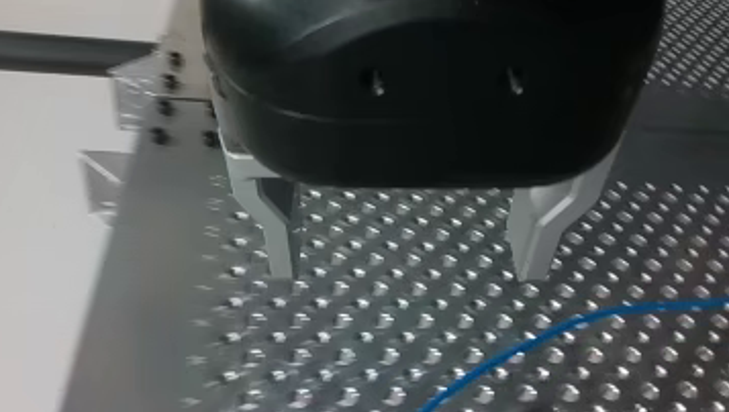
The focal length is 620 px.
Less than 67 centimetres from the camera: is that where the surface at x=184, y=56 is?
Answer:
Yes
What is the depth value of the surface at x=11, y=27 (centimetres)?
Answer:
48 centimetres or so.
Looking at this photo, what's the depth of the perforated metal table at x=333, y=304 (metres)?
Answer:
I'd estimate 0.29 metres.
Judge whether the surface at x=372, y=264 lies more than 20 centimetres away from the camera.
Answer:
Yes
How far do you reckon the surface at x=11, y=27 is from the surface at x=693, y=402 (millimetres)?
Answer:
roughly 515 millimetres
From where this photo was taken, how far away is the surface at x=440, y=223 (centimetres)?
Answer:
It's 35 centimetres away.
